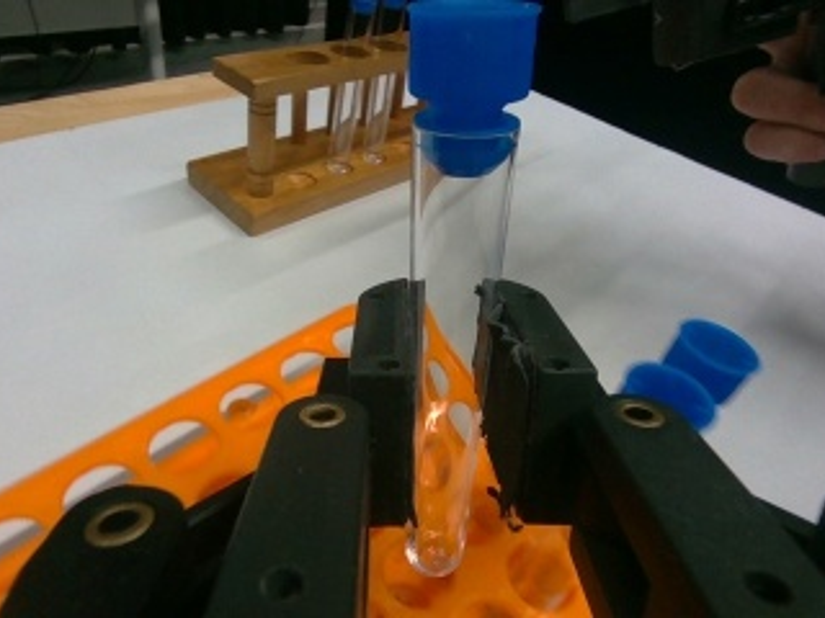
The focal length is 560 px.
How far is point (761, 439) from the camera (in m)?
0.26
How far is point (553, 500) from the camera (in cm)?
7.9
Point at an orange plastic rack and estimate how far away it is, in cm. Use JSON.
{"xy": [498, 578], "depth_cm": 14.0}
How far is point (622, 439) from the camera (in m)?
0.07
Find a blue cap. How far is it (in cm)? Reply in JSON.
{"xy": [473, 37], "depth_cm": 5.6}
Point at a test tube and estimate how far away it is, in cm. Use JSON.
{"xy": [359, 47], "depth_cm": 31.3}
